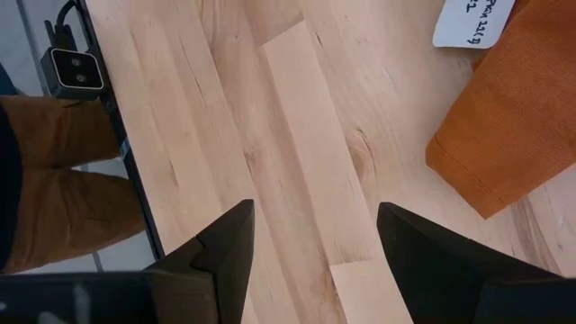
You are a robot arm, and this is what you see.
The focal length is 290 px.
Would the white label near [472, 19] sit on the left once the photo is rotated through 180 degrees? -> yes
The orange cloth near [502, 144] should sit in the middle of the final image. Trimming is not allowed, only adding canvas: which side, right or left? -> right
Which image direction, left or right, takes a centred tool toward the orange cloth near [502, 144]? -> right
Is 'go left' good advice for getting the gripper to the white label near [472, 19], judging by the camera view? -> no
